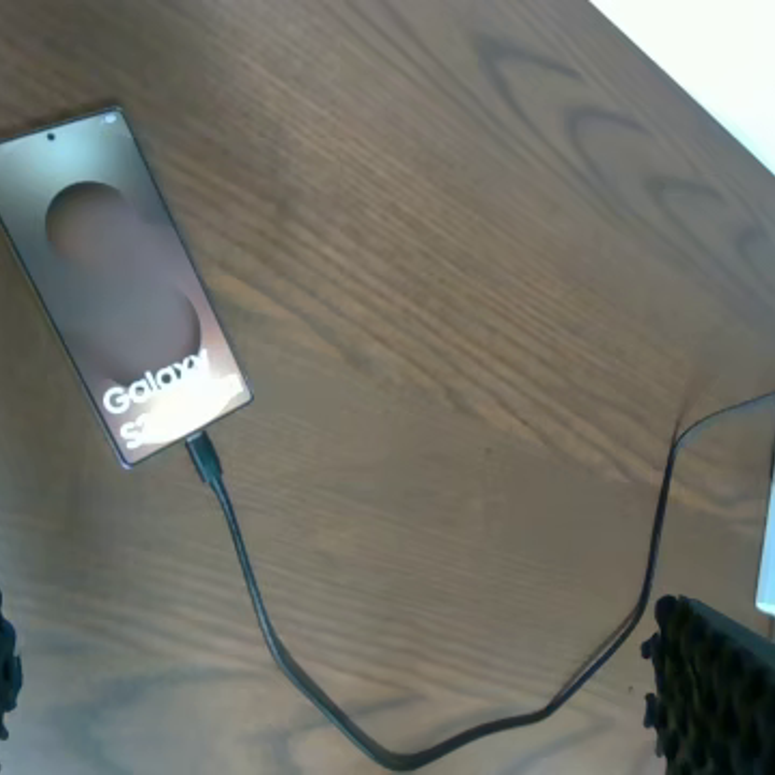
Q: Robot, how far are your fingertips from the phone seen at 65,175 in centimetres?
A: 30.1 cm
